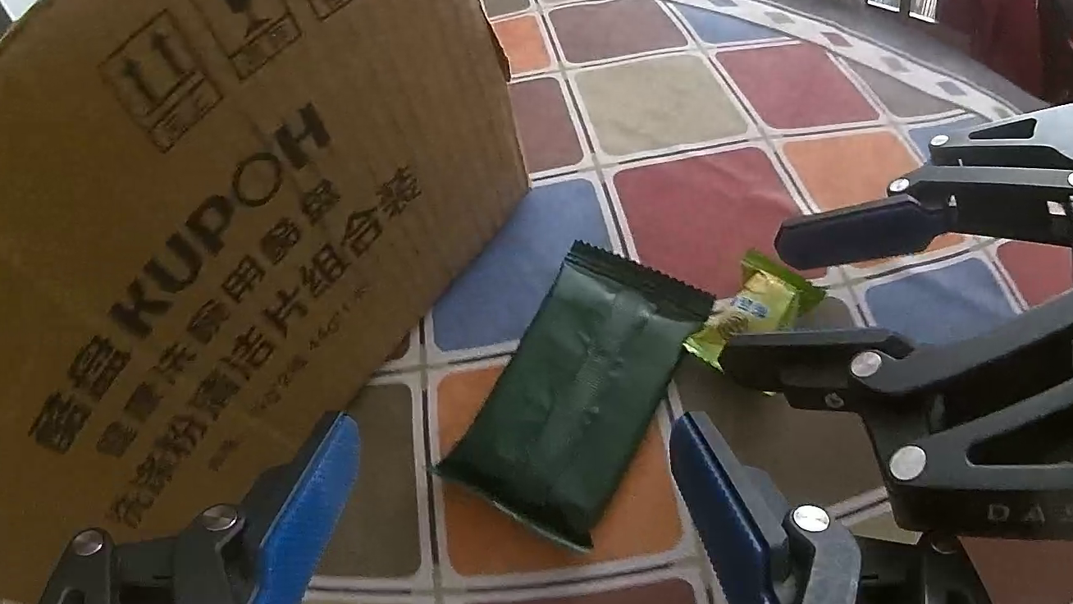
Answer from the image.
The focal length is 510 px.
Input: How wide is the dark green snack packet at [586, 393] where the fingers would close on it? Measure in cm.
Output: Approximately 4.5 centimeters.
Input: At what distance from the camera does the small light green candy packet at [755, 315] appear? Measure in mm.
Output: Looks like 137 millimeters.
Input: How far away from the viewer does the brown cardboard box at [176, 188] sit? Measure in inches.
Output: About 3.2 inches.
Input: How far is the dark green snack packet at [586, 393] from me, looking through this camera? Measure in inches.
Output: Roughly 5.5 inches from the viewpoint.
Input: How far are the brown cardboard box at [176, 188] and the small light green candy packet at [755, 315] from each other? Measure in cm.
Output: 15.1 centimeters or so.
